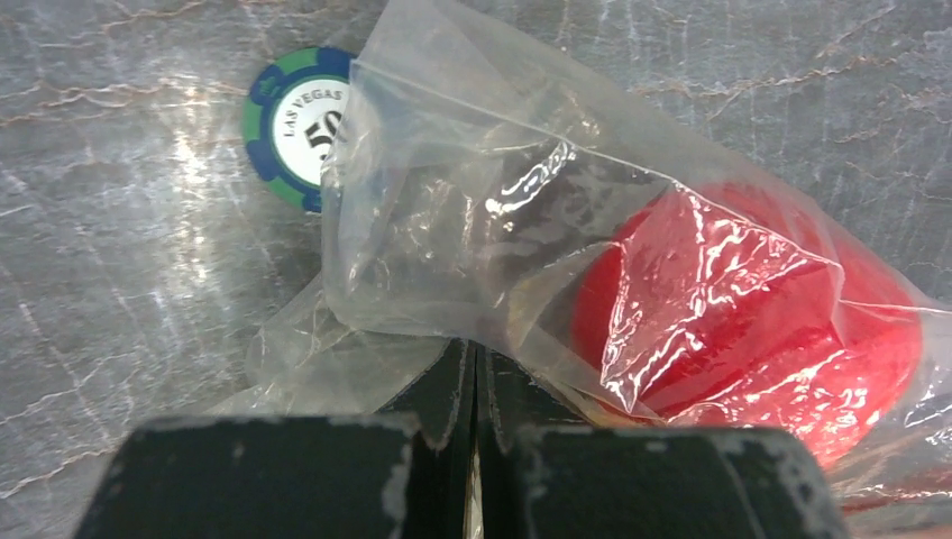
[request] Is the red fruit at pixel [753, 326] lost if only the left half of the frame is kept?
[reply] yes
[request] If I tell a helper to swap the poker chip at pixel [294, 125] with the red fruit at pixel [753, 326], in which direction would they carry the poker chip at pixel [294, 125] across the image, left or right?
[reply] right
